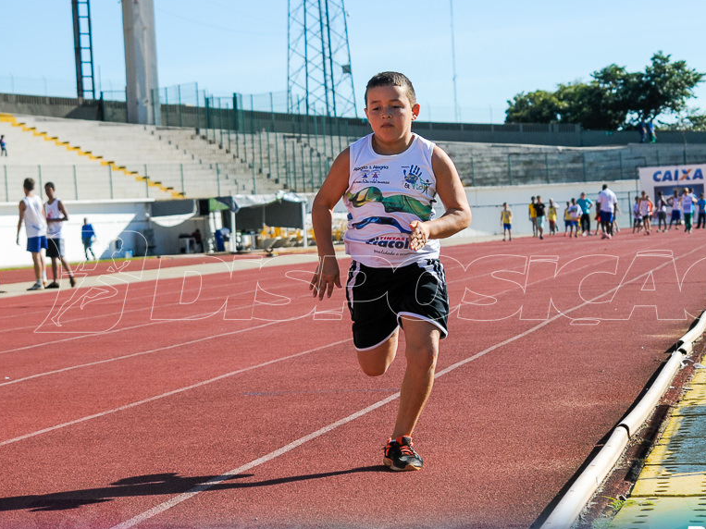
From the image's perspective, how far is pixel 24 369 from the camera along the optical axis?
8.85 meters

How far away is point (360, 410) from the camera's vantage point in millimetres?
6145

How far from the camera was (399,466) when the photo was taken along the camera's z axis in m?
4.51

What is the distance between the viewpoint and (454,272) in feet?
66.7

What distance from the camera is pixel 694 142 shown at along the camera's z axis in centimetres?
6690

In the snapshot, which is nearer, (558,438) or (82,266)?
(558,438)

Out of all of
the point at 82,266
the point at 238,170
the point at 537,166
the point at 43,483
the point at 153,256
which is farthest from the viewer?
the point at 537,166

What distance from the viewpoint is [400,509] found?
12.9 ft

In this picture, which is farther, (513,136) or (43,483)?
(513,136)

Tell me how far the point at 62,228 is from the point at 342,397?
12.2 m

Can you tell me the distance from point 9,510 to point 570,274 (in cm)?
1463

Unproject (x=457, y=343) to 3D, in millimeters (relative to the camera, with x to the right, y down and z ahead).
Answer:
(1030, 779, 9129)

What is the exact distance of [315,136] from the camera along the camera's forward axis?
5192 cm

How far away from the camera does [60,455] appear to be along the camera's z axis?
5304mm

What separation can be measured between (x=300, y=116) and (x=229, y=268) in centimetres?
2738

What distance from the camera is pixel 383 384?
23.2 ft

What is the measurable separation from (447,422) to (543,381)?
1.45 m

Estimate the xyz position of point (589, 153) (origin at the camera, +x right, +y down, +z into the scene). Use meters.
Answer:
(15.88, -7.48, 61.63)

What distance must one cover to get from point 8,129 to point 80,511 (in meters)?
45.0

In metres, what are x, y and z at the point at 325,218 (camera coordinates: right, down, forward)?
(-0.14, -0.24, 4.78)

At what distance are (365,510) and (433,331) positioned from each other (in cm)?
100

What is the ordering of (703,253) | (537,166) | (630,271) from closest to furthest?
1. (630,271)
2. (703,253)
3. (537,166)

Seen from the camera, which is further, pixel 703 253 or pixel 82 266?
pixel 82 266
